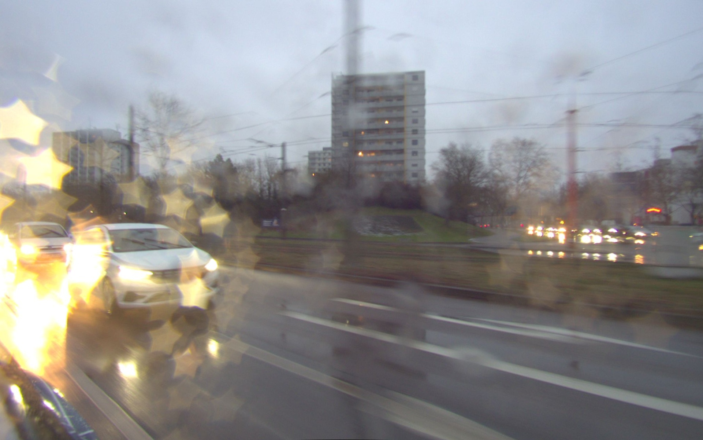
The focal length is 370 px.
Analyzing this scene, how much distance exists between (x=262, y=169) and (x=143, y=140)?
53574 millimetres

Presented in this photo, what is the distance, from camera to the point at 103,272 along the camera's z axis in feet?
21.0

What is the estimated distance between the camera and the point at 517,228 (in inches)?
2600

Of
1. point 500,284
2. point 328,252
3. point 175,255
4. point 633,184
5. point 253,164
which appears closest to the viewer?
point 175,255

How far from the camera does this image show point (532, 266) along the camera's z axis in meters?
12.9

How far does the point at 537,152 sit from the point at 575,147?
51.3 m

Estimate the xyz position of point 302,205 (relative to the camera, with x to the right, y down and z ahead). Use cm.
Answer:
(-586, -179, 4940)

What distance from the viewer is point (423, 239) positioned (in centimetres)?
4354

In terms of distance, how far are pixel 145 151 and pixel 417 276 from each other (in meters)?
16.3

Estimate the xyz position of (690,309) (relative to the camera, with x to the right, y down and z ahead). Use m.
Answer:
(5.04, 1.29, 5.35)

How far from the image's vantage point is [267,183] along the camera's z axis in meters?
59.2

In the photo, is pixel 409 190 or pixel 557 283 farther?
pixel 409 190

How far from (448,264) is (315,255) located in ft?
22.0

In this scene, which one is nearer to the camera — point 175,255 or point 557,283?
point 175,255

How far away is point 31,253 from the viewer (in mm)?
13162

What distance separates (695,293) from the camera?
7.09m

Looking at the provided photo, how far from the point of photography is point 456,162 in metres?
49.8

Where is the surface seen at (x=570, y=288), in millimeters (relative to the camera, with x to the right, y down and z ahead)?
(4413, 1319, 7182)

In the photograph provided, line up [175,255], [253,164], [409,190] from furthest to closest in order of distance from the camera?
[253,164], [409,190], [175,255]

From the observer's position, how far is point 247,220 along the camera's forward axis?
63.3 meters

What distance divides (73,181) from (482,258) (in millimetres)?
34955

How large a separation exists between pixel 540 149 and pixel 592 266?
219ft

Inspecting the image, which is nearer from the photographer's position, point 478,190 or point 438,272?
point 438,272
